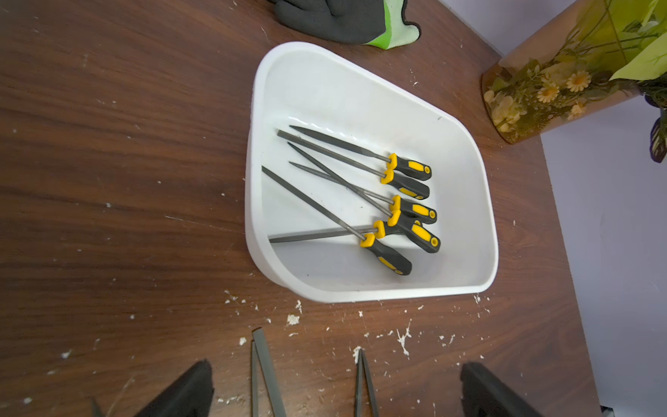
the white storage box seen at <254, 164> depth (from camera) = 137 mm
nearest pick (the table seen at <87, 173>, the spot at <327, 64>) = the table seen at <87, 173>
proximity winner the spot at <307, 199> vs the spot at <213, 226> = the spot at <213, 226>
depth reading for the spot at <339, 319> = 215 mm
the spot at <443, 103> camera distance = 395 mm
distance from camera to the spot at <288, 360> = 184 mm
